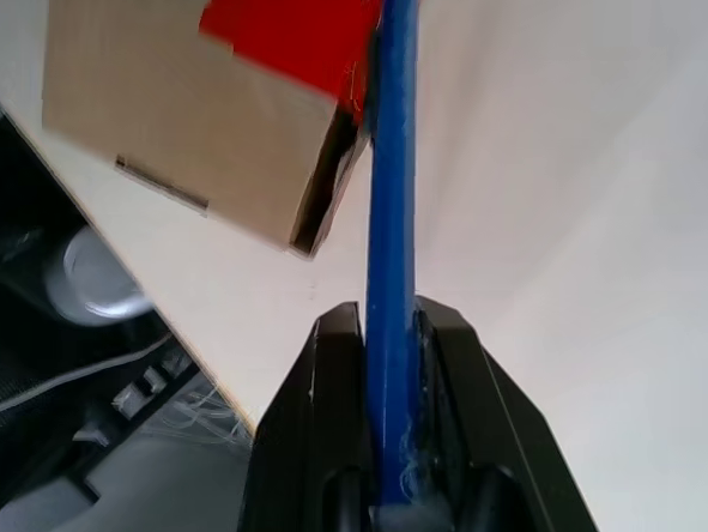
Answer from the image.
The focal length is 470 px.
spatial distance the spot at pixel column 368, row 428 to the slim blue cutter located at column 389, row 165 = 44 mm
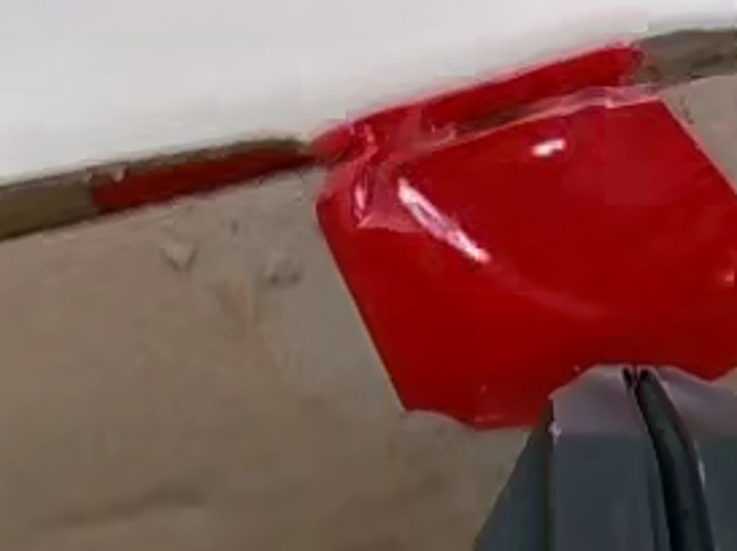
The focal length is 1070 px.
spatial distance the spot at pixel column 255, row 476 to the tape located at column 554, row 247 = 41 mm
